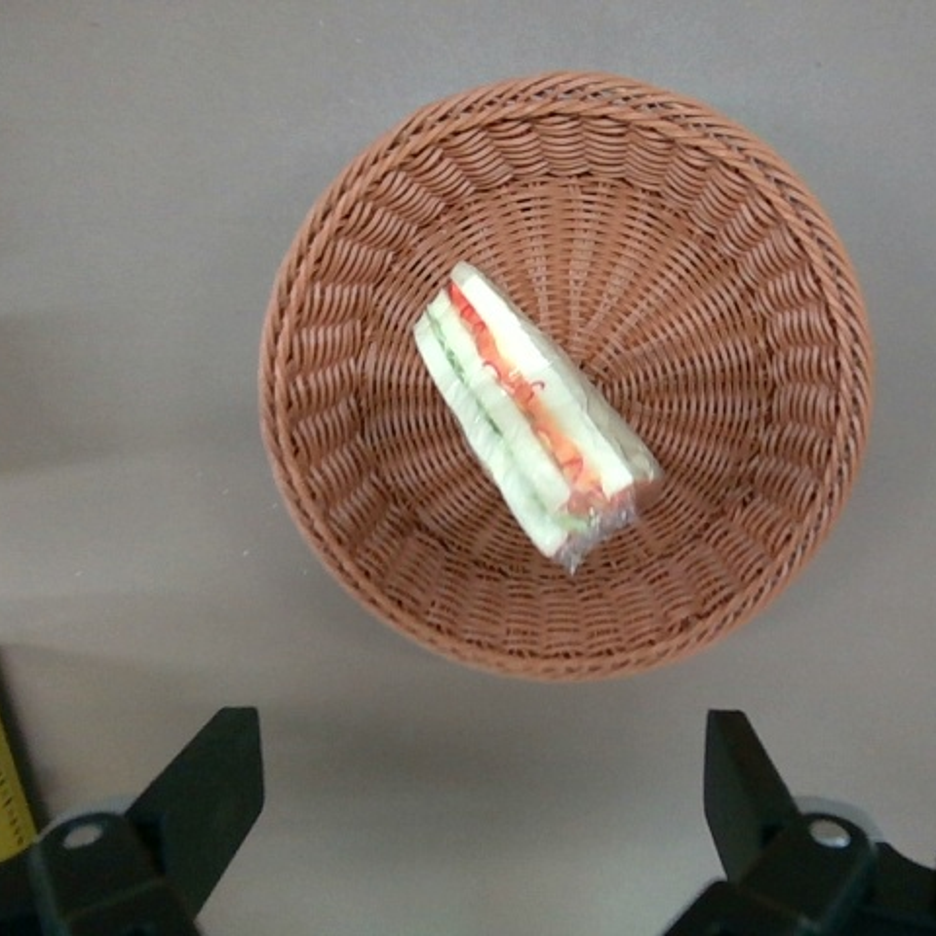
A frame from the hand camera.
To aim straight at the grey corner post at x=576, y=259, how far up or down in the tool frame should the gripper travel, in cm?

This photo doesn't show any grey corner post.

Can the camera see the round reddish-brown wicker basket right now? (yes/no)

yes

